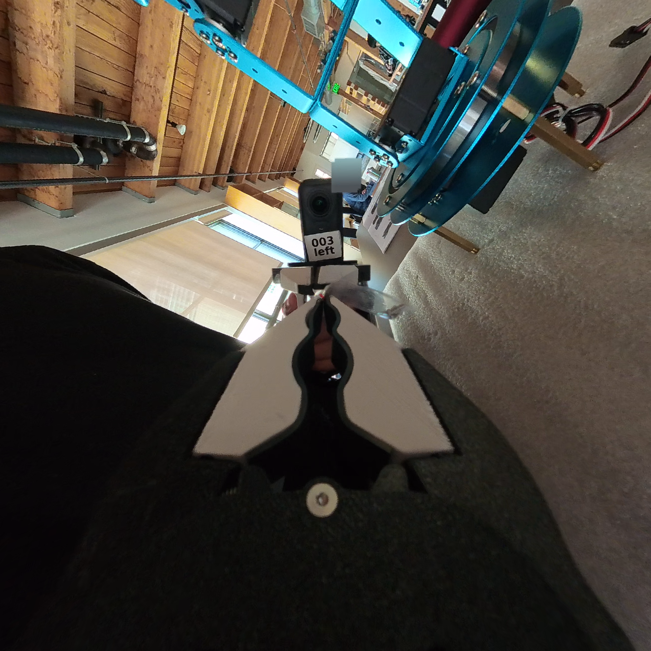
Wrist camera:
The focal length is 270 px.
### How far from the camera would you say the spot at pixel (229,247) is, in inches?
Around 139.8 in

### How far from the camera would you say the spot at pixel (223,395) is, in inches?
Around 3.1 in

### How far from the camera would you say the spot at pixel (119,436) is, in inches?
Around 7.3 in

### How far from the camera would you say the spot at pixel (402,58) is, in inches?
Around 6.6 in

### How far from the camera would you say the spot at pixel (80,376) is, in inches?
Around 8.0 in

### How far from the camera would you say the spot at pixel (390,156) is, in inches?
Around 6.7 in

